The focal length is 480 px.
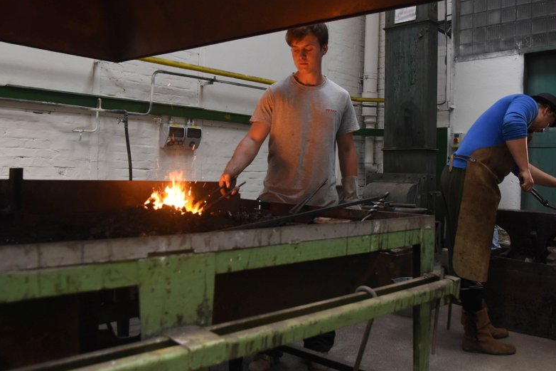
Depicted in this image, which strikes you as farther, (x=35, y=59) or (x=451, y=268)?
(x=35, y=59)

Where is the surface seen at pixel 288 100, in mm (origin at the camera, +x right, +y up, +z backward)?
(58, 467, -2612)

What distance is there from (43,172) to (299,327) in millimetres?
3842

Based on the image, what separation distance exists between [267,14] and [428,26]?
310cm

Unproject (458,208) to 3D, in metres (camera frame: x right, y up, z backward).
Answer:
(1.15, -0.15, -2.98)

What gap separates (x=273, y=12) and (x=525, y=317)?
103 inches

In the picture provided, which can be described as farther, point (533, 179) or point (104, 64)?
point (104, 64)

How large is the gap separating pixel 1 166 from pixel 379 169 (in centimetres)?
501

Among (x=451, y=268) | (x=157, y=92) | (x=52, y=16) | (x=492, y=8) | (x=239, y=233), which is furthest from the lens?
(x=492, y=8)

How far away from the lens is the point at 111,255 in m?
1.05

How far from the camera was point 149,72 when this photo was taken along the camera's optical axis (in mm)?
5066

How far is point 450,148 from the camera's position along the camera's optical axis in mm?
6657

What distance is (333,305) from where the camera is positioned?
1453 millimetres

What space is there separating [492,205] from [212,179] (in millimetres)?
3489

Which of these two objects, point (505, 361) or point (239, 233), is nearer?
point (239, 233)

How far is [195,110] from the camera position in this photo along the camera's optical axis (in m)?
5.35

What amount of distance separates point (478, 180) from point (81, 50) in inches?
98.5

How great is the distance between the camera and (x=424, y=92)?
4840 millimetres

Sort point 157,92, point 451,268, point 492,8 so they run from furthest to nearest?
point 492,8 > point 157,92 > point 451,268

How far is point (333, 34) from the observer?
22.7ft

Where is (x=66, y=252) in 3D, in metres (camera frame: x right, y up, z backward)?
(-0.44, -0.14, -1.01)

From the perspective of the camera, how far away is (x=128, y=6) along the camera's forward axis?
8.25 feet

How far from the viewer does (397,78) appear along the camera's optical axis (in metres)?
5.03
